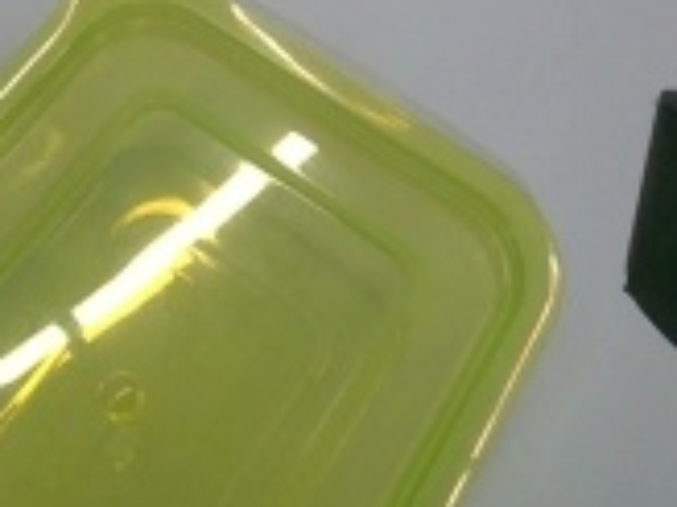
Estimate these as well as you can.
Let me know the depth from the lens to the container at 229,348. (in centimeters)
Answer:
20.2
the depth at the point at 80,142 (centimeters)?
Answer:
17.3
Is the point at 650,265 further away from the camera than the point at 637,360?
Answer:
no
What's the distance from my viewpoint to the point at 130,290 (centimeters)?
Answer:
20.0
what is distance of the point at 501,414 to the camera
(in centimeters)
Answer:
21.1
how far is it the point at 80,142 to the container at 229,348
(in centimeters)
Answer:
5.8
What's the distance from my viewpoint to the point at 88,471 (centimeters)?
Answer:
18.7
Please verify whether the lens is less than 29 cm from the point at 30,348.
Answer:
yes
